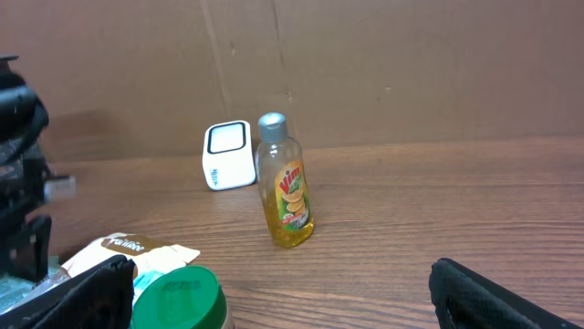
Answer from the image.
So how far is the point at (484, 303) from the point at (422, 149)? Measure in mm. about 525 mm
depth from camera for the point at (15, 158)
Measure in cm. about 32.9 cm
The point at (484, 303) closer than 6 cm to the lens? no
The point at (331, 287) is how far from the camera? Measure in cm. about 30.7 cm
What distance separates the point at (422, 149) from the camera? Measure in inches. about 21.8 in
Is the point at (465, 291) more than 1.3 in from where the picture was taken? yes
